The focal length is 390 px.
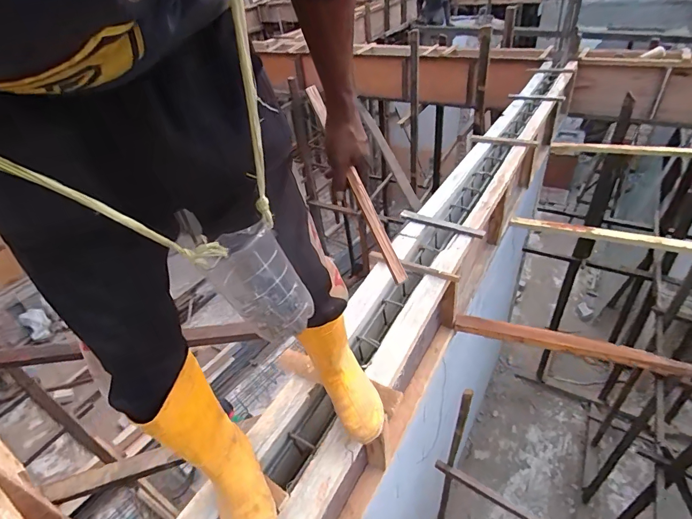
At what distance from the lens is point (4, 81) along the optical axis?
0.239 m

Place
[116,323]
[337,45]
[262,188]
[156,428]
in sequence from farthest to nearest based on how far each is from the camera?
[156,428] → [116,323] → [337,45] → [262,188]

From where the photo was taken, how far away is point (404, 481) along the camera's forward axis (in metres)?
1.765

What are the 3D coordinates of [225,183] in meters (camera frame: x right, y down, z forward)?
(-0.143, -0.091, 0.470)

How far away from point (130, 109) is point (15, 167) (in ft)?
0.812

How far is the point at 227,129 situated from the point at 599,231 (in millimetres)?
1907

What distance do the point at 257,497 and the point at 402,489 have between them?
4.182 feet

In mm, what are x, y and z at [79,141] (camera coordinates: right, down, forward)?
(-307, -136, 455)

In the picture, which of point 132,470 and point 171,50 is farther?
point 132,470

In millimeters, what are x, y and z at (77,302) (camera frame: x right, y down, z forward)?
(-333, 53, 489)

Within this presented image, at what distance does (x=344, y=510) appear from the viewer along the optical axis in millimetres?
1053

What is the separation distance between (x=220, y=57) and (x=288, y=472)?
0.920 m

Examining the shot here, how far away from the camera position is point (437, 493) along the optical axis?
235.1 cm

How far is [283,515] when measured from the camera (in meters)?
0.764

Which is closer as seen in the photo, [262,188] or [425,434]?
[262,188]

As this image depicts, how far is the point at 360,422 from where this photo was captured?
0.829m

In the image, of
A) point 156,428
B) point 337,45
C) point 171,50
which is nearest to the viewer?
point 171,50

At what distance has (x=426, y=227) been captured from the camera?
4.769ft

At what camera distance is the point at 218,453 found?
69.4 centimetres

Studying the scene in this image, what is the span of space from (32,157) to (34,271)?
13.3cm

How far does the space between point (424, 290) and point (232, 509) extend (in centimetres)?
74.9

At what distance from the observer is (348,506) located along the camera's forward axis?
1.057 m

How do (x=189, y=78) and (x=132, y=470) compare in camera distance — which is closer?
(x=189, y=78)
